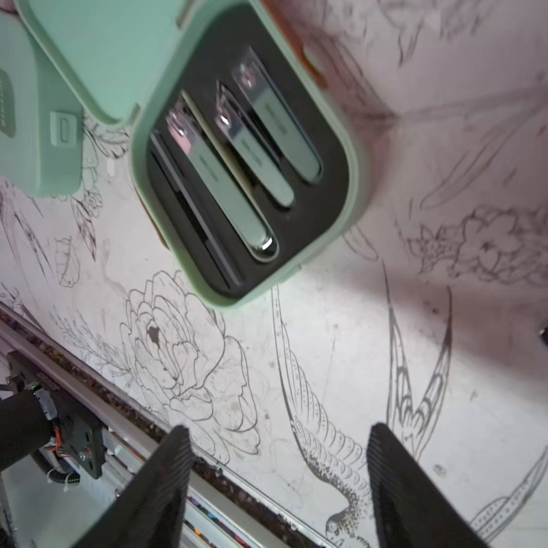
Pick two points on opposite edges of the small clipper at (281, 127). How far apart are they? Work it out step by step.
Real span ~ 5.7 cm
Edges: (241, 60), (314, 183)
Apparent span = sqrt((314 - 241)**2 + (183 - 60)**2) = 143 px
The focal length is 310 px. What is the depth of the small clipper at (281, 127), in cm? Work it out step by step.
Distance from the camera = focal length * real span / apparent span = 310 * 5.7 / 143 = 12.4 cm
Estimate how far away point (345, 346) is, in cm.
14.5
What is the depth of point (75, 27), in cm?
17.1
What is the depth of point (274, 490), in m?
0.195
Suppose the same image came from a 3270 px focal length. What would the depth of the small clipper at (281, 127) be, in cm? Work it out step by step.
Distance from the camera = focal length * real span / apparent span = 3270 * 5.7 / 143 = 130.3 cm
